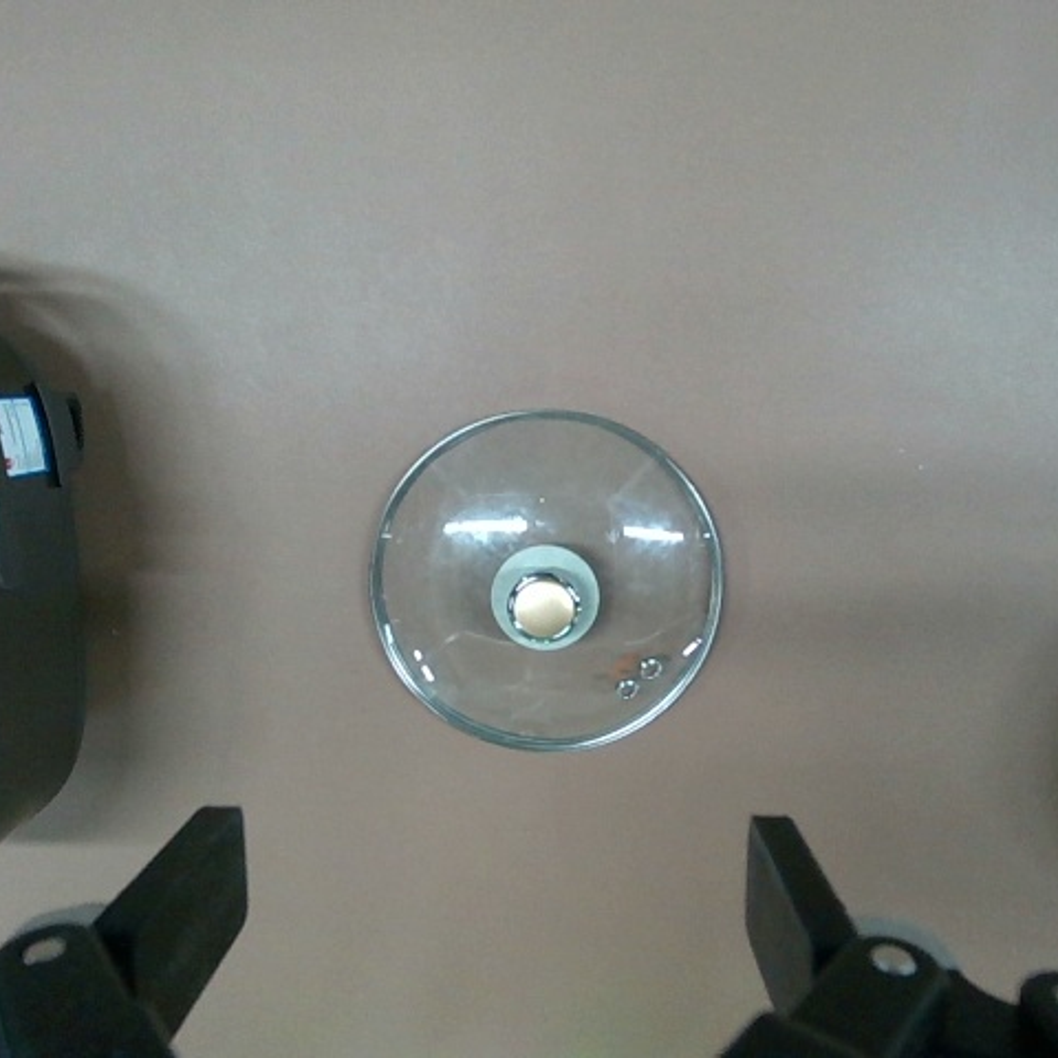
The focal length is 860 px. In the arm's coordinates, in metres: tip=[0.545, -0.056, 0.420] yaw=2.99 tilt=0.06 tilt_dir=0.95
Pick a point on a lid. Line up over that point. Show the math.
Lid: at (547, 556)
Where the gripper would land: (553, 545)
Offset right in the picture: about -0.004 m
Offset up in the picture: about -0.007 m
Picture right, in the arm's axes = (cos(yaw), sin(yaw)) = (cos(2.99), sin(2.99)) = (-0.989, 0.151)
Picture up, in the arm's axes = (-sin(yaw), cos(yaw)) = (-0.151, -0.989)
Move = offset right * picture right + offset up * picture up = -0.004 * (-0.989, 0.151) + (-0.007) * (-0.151, -0.989) = (0.005, 0.006) m
New position = tip + move = (0.545, -0.056) + (0.005, 0.006) = (0.550, -0.050) m
Distance to move = sqrt(0.005^2 + 0.006^2) = 0.008 m
Lined up already (within 0.02 m)? 0.008 < 0.02, so yes
